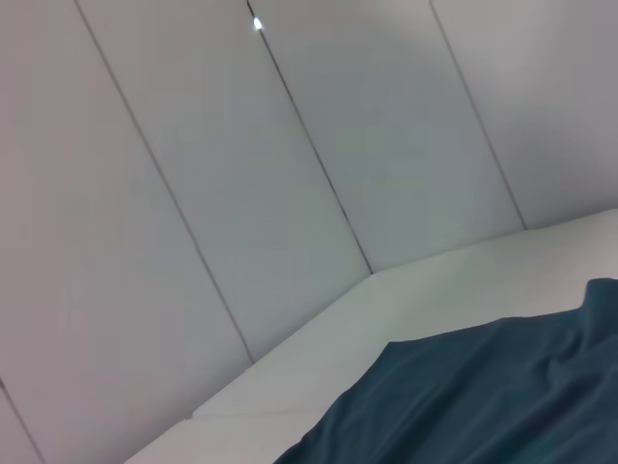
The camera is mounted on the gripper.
The surface at (x=327, y=23) lies at roughly 1225 mm from the camera.
Comparing the surface at (x=261, y=366) and the surface at (x=297, y=188), the more distant object is the surface at (x=297, y=188).
The estimated depth of the surface at (x=148, y=98) from the camera is 1112 mm.
The distance from the camera to the surface at (x=171, y=164) is 1119 mm.
